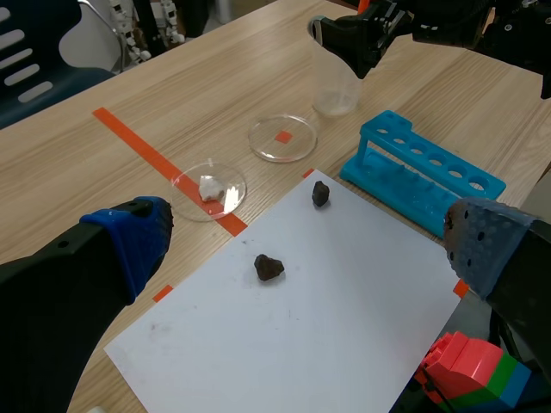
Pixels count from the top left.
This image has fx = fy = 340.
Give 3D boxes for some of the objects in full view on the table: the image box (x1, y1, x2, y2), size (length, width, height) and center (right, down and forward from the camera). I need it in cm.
1. blue test tube rack: [340, 111, 505, 237]; [15.0, 7.5, 7.6]; [15.7, -3.7, 37.0] cm

